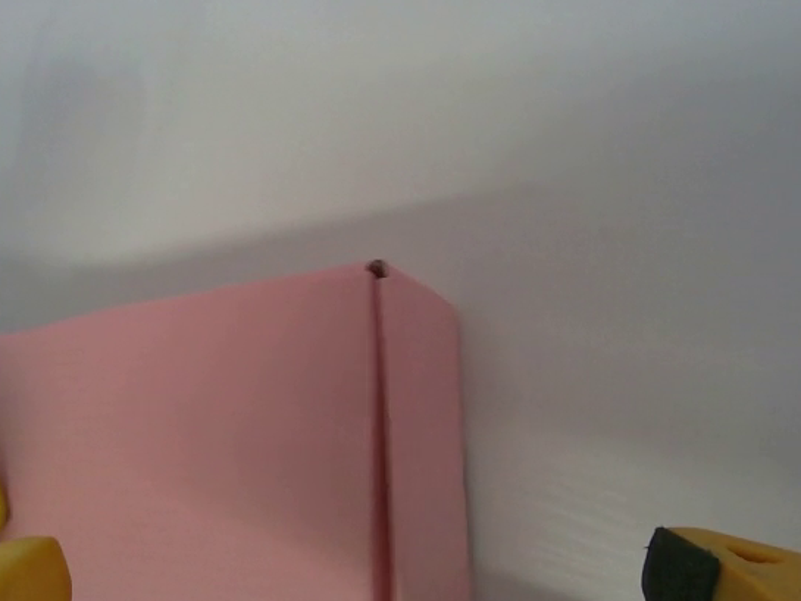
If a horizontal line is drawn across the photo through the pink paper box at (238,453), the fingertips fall below it.
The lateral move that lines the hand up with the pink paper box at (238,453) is 2.7 centimetres to the left.
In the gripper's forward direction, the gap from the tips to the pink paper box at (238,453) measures 3.4 centimetres.
